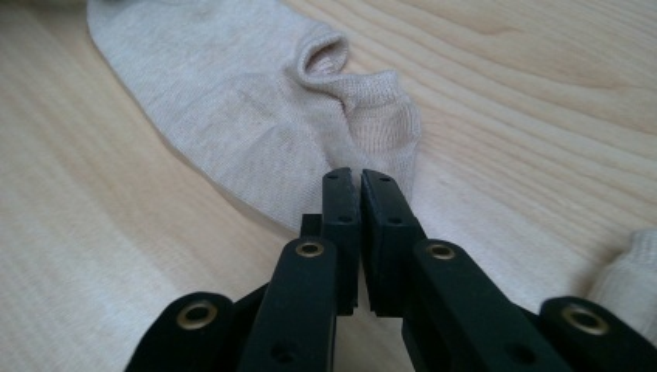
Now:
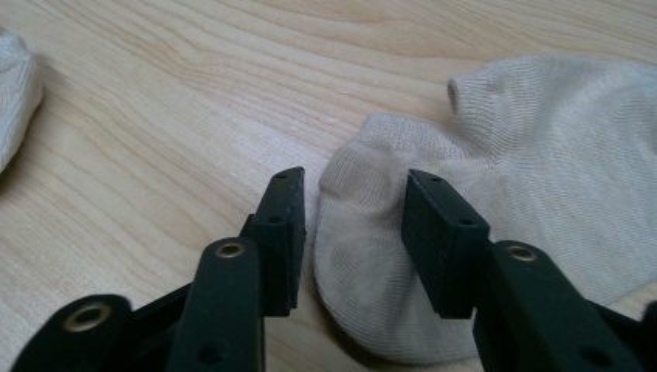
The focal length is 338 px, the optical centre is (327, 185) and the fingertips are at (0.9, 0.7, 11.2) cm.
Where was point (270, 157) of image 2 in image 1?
[514, 244]
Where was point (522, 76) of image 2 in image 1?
out of view
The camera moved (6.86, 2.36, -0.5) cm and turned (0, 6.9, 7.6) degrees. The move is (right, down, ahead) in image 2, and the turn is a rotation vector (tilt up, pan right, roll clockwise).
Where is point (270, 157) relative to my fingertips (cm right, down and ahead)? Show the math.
In image 1: (514, 244)
Lens distortion: small
Corrected for the turn = (514, 244) rotated by (0, -6.9, -7.6) degrees = (470, 219)
Parallax in x = 470 - 270 = 200 px
Pixels from centre = 470 - 327 = 143 px
Depth = (focal length * move right - pixels from centre * move ahead) / parallax = (338 * 6.86 - 143 * (-0.5)) / 200 = (2318.68 - (-71.5)) / 200 = 2390.18 / 200 = 12.0 cm
Right of the camera = (x - centre x) * depth / focal length = (270 - 327) * 12.0 / 338 = -2.0 cm
Down from the camera = (y - centre y) * depth / focal length = (157 - 185) * 12.0 / 338 = -1.0 cm
Offset = (right, down, depth) - fingertips = (-2.0, -1.0, 12.0) - (0.9, 0.7, 11.2) = (-2.9, -1.7, 0.8) cm
Would closing now pinch that exact spot? maybe
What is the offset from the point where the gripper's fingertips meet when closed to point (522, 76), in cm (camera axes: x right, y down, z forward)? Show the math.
In image 1: out of view, so can't triangulate
Depth by eye ≈ 12.2 cm
Right of the camera = (x - centre x) * depth / focal length = (522 - 327) * 12.2 / 338 = 7.0 cm
Down from the camera = (y - centre y) * depth / focal length = (76 - 185) * 12.2 / 338 = -3.9 cm
Offset = (right, down, depth) - fingertips = (7.0, -3.9, 12.2) - (0.9, 0.7, 11.2) = (6.1, -4.6, 1.0) cm
Would closing now pinch that exact spot? no
